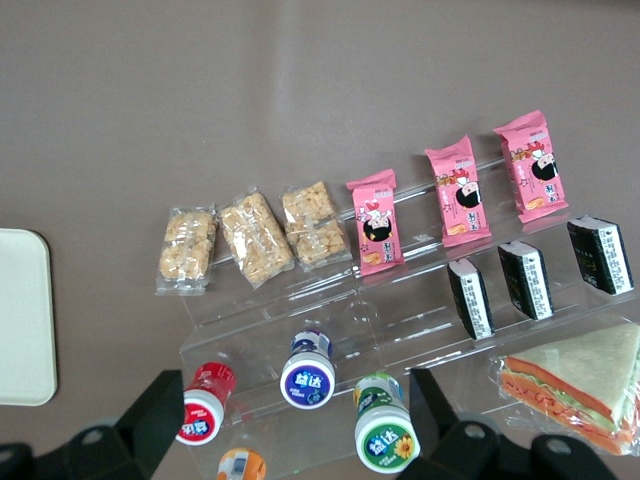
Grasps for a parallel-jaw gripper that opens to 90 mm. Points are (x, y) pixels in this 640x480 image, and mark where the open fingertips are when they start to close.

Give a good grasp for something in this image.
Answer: [[347, 229], [400, 220]]

